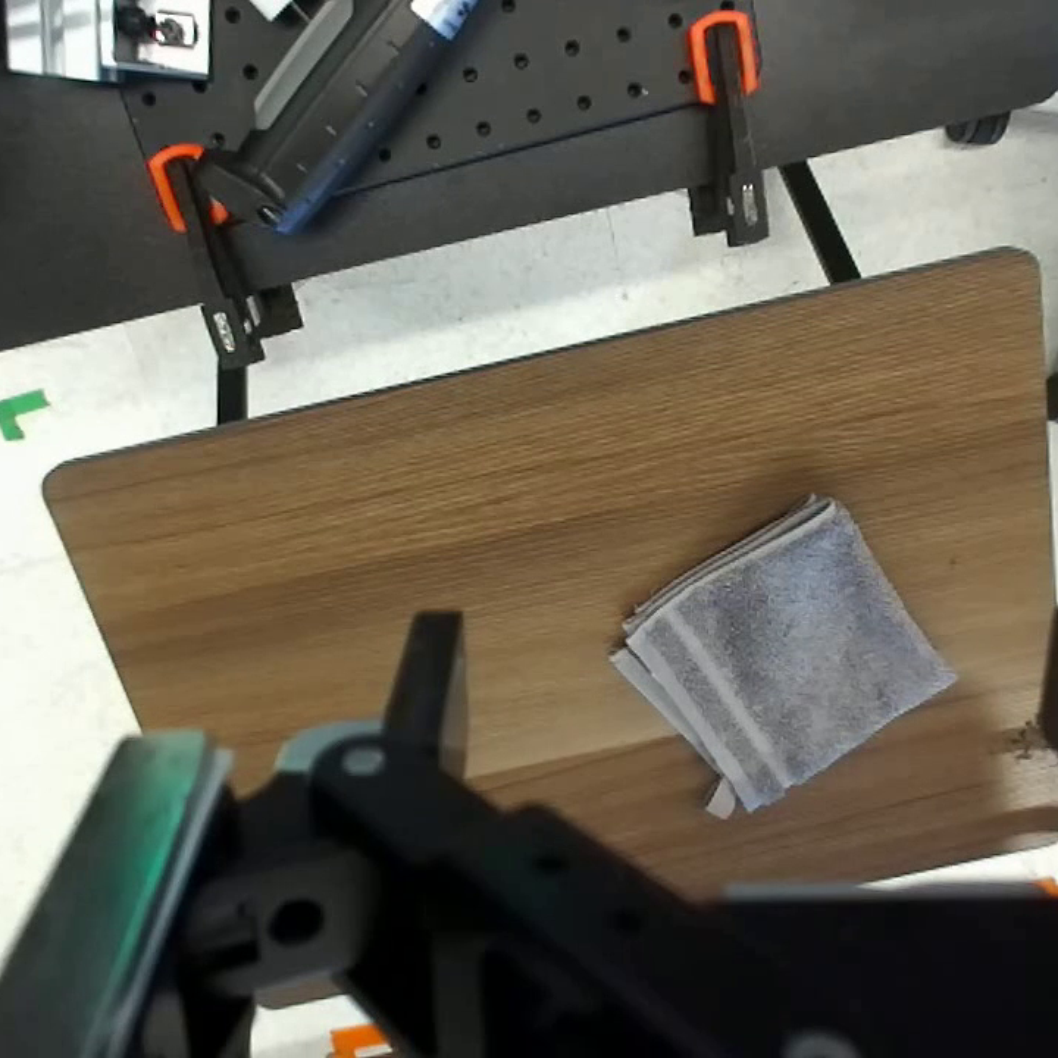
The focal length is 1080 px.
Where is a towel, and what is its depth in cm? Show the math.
Location: (778, 656)
Edges: (673, 725), (887, 583)
Span in the image = √((887 - 673)² + (725 - 583)²) = 257 px
True span ≈ 17.6 cm
Distance = focal length · true span / span in the image = 1080 · 17.6 / 257 = 74.0 cm
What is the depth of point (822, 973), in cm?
8.0
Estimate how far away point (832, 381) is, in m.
0.685
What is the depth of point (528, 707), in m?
0.759
